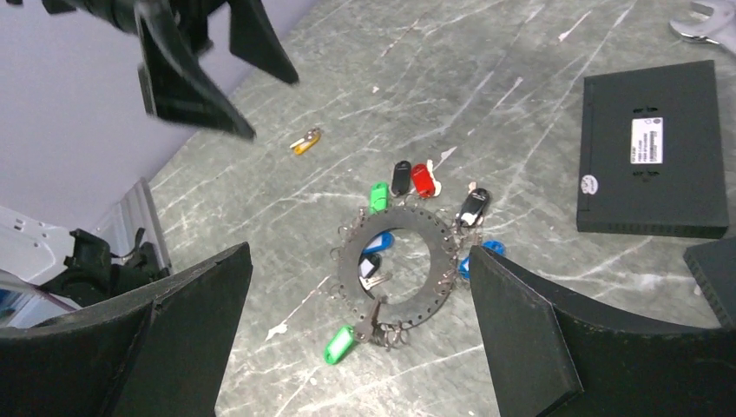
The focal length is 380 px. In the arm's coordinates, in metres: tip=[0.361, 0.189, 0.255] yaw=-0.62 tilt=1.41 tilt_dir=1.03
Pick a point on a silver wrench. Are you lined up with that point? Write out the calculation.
Silver wrench: pixel (713, 30)
Where the gripper would land if lowered vertically: (494, 348)
Error right in the image ≈ 0.251 m
Error up in the image ≈ 0.264 m
Image right, in the arm's axes = (cos(yaw), sin(yaw)) = (cos(-0.62), sin(-0.62)) = (0.814, -0.581)
Image up, in the arm's axes = (-sin(yaw), cos(yaw)) = (0.581, 0.814)
Move = error right × image right + error up × image up = 0.251 × (0.814, -0.581) + 0.264 × (0.581, 0.814) = (0.358, 0.069) m
Target = tip + move = (0.361, 0.189) + (0.358, 0.069) = (0.719, 0.258) m
Distance to move = √(0.358² + 0.069²) = 0.365 m
Lined up (within 0.02 m)? 0.365 ≥ 0.02, so no
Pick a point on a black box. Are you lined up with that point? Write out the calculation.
Black box: pixel (653, 182)
Where the gripper would land if lowered vertically: (494, 348)
Error right in the image ≈ 0.154 m
Error up in the image ≈ 0.113 m
Image right, in the arm's axes = (cos(yaw), sin(yaw)) = (cos(-0.62), sin(-0.62)) = (0.814, -0.581)
Image up, in the arm's axes = (-sin(yaw), cos(yaw)) = (0.581, 0.814)
Move = error right × image right + error up × image up = 0.154 × (0.814, -0.581) + 0.113 × (0.581, 0.814) = (0.191, 0.003) m
Target = tip + move = (0.361, 0.189) + (0.191, 0.003) = (0.552, 0.192) m
Distance to move = √(0.191² + 0.003²) = 0.191 m
Lined up (within 0.02 m)? 0.191 ≥ 0.02, so no
